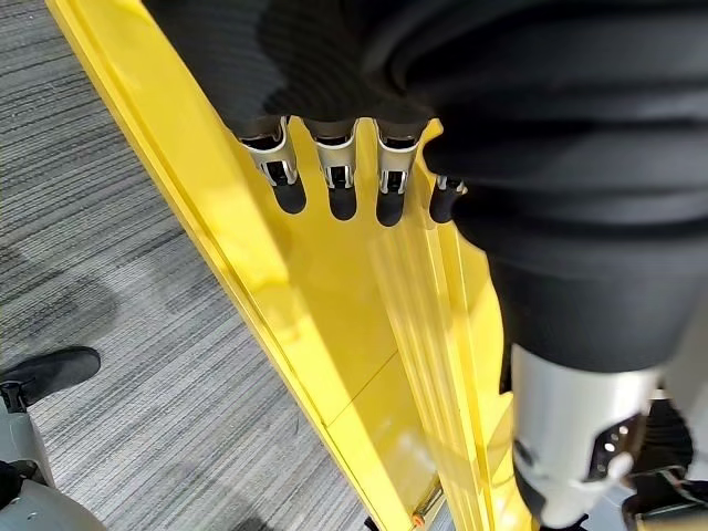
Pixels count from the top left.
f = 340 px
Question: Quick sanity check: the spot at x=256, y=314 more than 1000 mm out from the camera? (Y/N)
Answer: N.

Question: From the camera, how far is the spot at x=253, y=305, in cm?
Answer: 57.8

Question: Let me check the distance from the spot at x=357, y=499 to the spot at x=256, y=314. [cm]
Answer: 77.8

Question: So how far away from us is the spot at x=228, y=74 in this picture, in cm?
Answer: 7.6

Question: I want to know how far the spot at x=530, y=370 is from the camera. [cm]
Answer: 7.2

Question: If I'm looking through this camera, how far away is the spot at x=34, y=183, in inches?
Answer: 19.5

